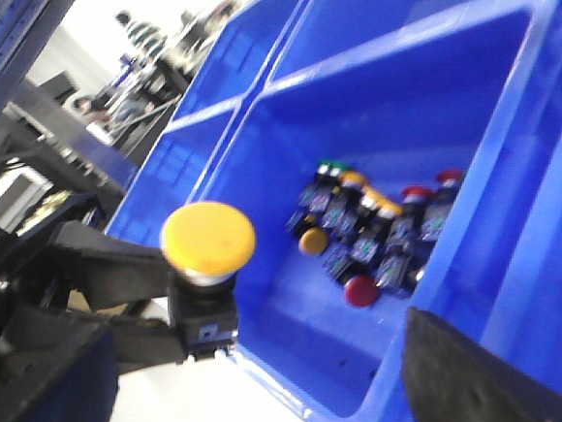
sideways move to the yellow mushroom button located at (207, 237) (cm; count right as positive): -2
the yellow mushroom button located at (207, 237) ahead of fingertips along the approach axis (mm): 80
